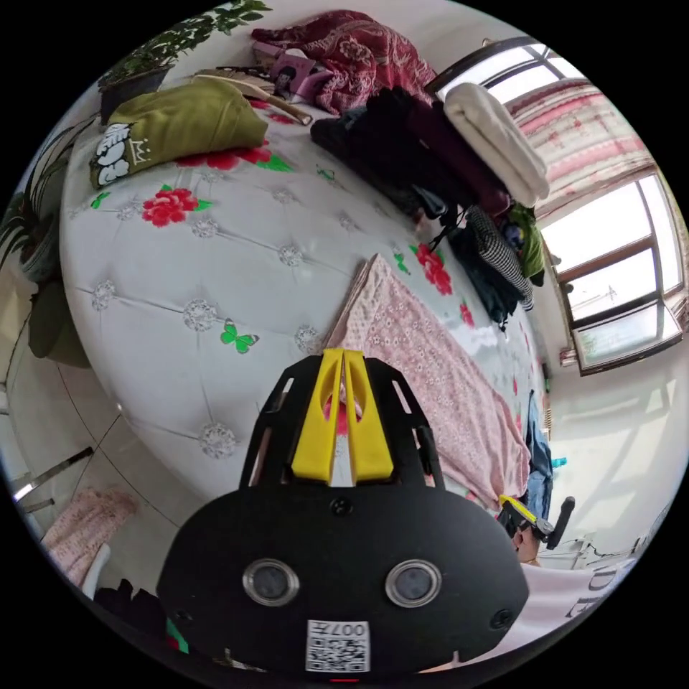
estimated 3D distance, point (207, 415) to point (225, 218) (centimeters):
24.0
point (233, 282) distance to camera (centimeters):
19.8
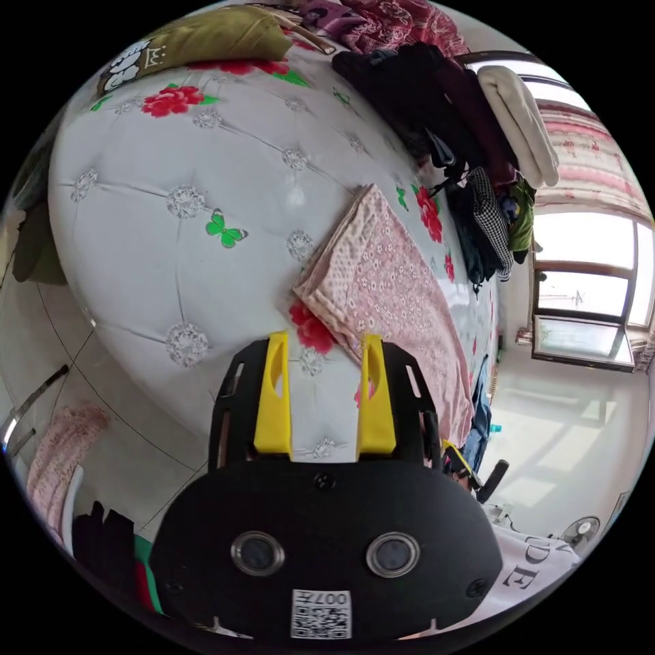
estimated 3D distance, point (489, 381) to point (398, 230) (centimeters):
194.5
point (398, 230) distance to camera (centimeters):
29.0
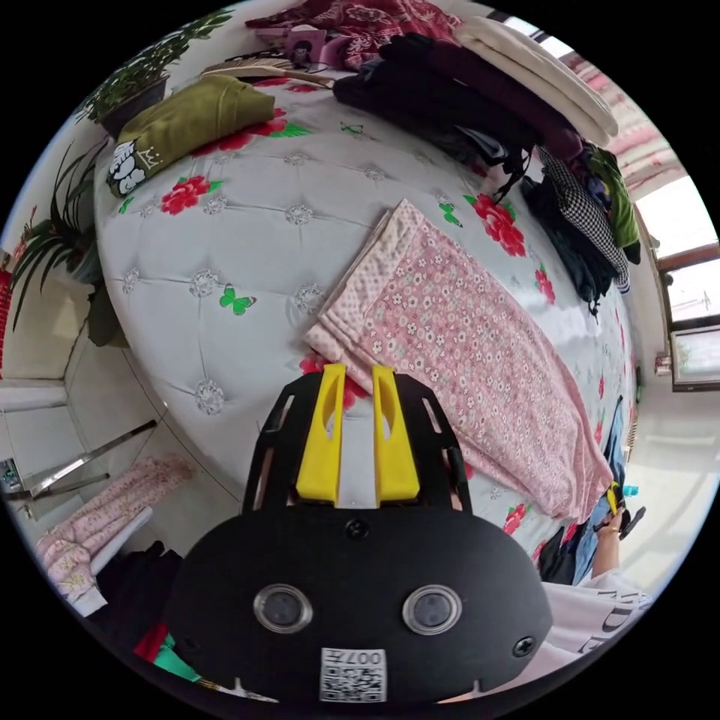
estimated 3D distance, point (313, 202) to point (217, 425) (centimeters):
28.4
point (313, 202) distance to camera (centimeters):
22.0
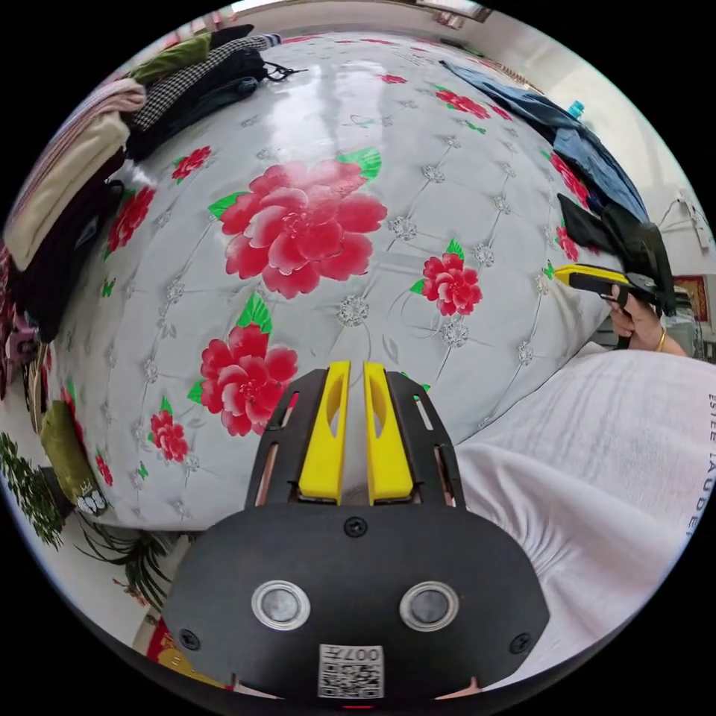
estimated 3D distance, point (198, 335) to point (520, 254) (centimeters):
46.4
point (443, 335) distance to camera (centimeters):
23.2
